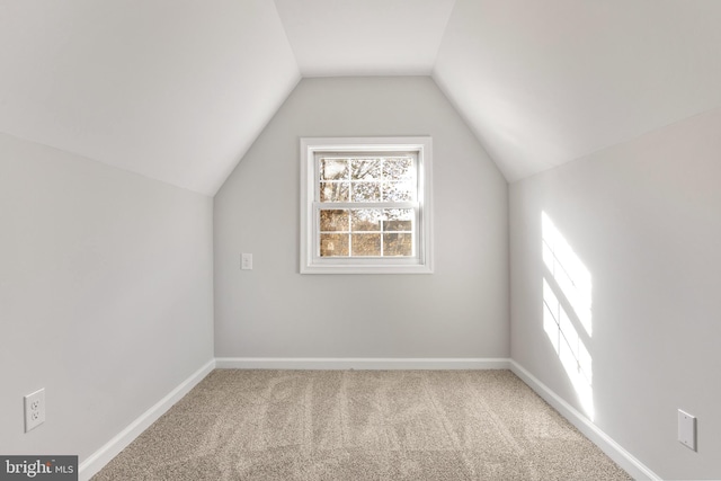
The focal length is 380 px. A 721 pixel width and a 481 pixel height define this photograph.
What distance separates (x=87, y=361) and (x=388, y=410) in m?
1.56

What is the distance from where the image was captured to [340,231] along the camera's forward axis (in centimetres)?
318

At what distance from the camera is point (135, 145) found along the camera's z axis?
1825 mm

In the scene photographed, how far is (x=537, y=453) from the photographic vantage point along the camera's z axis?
5.94ft

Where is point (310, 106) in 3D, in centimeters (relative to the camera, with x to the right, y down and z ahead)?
(-40, -107, 301)

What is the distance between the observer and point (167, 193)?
7.51ft

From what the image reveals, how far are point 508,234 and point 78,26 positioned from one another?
2812mm

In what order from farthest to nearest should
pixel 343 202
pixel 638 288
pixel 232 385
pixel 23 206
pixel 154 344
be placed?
pixel 343 202
pixel 232 385
pixel 154 344
pixel 638 288
pixel 23 206

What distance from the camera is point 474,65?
2324mm

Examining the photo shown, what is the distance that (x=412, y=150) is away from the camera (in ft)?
10.2

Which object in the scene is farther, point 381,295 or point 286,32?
point 381,295

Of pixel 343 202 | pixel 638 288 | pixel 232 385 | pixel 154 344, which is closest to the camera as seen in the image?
pixel 638 288

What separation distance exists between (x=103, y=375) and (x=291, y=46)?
2.19 m

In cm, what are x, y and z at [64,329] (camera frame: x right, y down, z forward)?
(-117, 35, 149)

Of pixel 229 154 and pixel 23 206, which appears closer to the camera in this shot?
pixel 23 206

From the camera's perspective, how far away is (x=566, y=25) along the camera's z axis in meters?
1.53

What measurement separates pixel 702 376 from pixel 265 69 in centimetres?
262

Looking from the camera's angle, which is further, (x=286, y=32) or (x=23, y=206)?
(x=286, y=32)

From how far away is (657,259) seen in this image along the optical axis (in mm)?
1488

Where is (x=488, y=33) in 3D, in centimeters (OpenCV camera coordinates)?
(68, -110, 201)

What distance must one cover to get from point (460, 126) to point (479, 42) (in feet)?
2.95

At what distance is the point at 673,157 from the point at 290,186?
236 cm

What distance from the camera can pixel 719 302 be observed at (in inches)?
49.0
